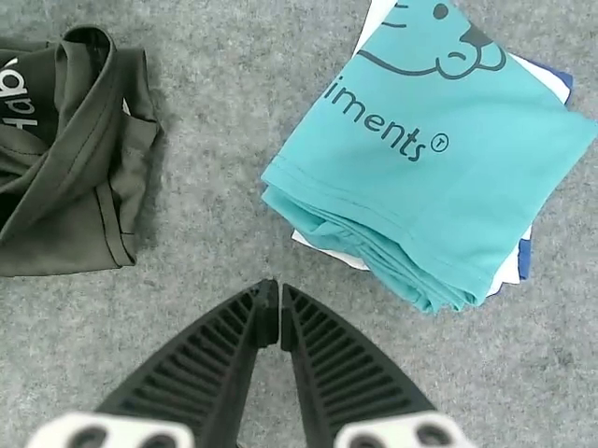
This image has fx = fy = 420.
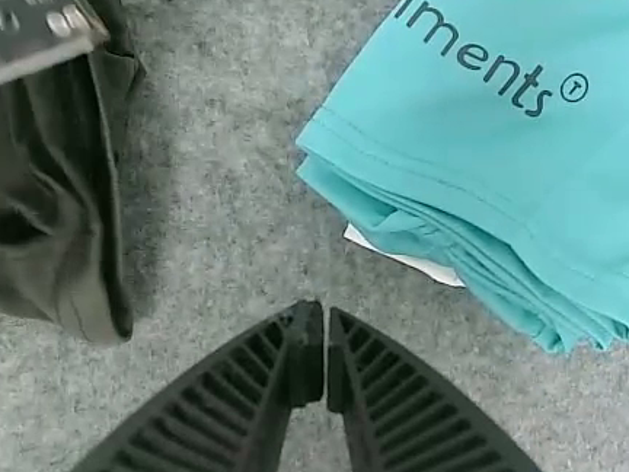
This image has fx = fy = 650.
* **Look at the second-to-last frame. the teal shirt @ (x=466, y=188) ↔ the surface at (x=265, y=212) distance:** 129 mm
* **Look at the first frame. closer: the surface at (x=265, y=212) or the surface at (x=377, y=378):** the surface at (x=377, y=378)
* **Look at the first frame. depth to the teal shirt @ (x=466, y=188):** 253 mm
